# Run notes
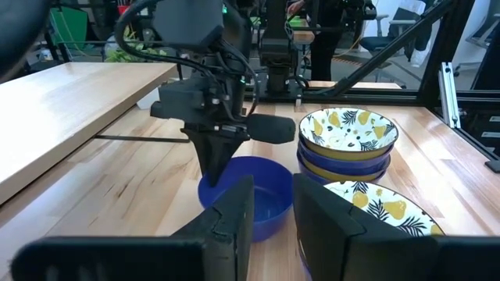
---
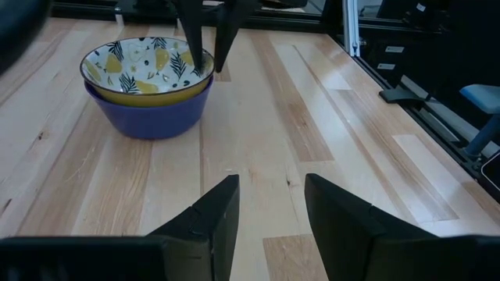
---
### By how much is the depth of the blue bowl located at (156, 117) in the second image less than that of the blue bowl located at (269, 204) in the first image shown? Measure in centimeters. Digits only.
9.9

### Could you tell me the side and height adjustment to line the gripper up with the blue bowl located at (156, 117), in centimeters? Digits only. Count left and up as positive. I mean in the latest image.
(9.3, 0.2)

